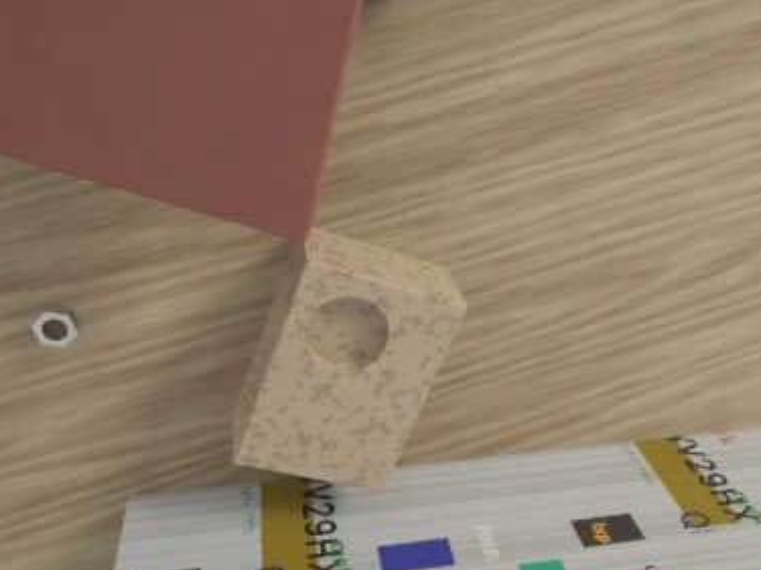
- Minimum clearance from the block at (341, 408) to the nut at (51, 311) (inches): 1.8 inches
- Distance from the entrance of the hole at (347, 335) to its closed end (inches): 0.2 inches
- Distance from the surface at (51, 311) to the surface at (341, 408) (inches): 3.1 inches
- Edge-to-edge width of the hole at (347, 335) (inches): 0.9 inches
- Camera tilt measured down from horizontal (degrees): 64°
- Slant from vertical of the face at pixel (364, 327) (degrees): 90°
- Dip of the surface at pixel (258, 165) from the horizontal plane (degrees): 17°
